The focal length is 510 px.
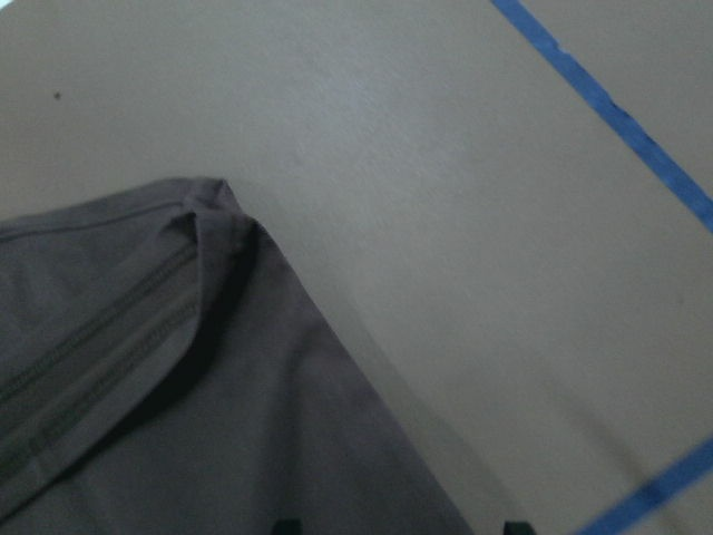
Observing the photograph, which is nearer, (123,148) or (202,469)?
(202,469)

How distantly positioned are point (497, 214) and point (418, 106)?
66mm

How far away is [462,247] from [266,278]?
9.0cm

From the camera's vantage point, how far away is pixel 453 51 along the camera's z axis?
0.836 ft

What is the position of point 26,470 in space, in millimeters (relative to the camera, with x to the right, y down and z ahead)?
(-150, 93, 232)

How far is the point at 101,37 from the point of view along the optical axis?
0.29 meters

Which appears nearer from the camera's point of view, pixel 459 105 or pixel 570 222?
pixel 570 222

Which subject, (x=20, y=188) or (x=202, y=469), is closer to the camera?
(x=202, y=469)

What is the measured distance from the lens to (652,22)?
0.24 meters

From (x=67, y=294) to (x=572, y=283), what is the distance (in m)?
0.23

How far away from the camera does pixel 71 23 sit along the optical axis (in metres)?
0.29

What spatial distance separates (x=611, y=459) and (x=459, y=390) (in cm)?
6.3

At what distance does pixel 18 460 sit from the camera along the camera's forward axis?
0.23 metres

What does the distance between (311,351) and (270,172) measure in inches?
3.58

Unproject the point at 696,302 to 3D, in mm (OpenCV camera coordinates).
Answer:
(139, 15, 211)

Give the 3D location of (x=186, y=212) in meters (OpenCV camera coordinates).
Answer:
(-0.083, -0.026, 0.249)

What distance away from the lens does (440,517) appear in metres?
0.20

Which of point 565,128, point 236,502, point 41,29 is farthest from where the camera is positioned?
point 41,29

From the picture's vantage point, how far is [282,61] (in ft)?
0.88

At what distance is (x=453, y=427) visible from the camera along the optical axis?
21.3 centimetres

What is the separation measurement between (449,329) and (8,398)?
208 millimetres

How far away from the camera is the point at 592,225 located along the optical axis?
22.4 centimetres

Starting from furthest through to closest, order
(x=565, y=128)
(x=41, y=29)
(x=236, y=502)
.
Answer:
(x=41, y=29) > (x=565, y=128) > (x=236, y=502)
